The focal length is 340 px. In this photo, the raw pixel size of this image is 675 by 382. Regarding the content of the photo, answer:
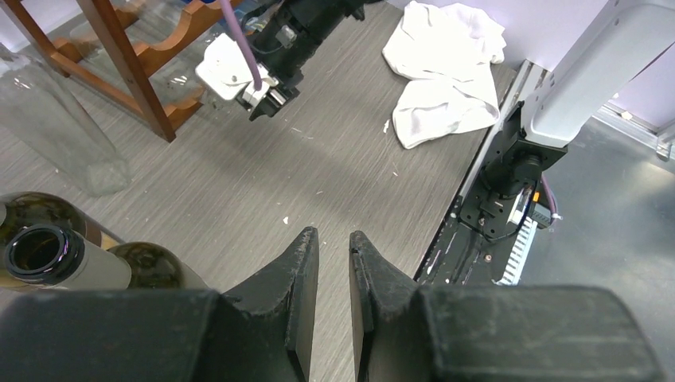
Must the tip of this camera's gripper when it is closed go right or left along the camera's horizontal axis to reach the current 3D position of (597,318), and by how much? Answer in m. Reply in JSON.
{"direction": "right", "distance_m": 0.027}

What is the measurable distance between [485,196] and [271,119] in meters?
0.358

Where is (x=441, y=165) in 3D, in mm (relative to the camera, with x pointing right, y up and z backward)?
(169, 45, -559)

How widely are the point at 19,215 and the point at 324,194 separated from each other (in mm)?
340

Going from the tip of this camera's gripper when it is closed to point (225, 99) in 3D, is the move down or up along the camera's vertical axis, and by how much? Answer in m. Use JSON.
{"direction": "up", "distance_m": 0.102}

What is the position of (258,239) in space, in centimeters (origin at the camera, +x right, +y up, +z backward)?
(-10.7, -6.3, -46.7)

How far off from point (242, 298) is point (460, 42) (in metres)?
0.707

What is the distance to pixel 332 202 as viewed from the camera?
0.505 meters

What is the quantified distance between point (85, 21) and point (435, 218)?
675 mm

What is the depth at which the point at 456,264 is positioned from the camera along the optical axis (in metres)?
0.491

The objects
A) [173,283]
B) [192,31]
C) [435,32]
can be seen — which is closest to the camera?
[173,283]

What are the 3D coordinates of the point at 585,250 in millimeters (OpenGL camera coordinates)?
(386, -88, -529)

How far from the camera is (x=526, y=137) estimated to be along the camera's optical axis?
41.4 centimetres

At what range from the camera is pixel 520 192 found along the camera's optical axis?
1.793 ft

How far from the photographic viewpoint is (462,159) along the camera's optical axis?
22.44 inches

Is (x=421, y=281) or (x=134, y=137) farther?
(x=134, y=137)

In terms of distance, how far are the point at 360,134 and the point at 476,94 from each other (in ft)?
0.771

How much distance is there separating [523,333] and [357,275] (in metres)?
0.062

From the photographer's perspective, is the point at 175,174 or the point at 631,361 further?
the point at 175,174

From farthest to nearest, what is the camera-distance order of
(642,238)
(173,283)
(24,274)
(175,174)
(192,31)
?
(642,238) → (175,174) → (192,31) → (173,283) → (24,274)

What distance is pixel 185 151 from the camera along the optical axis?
0.506 meters

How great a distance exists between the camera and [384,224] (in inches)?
19.76

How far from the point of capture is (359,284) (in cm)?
8.6

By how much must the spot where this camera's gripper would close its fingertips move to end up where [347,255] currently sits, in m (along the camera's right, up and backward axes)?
(0.016, -0.068, -0.325)

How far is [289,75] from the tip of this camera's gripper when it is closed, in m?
0.278

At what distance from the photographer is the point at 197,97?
1.655ft

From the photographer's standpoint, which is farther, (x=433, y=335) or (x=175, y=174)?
(x=175, y=174)
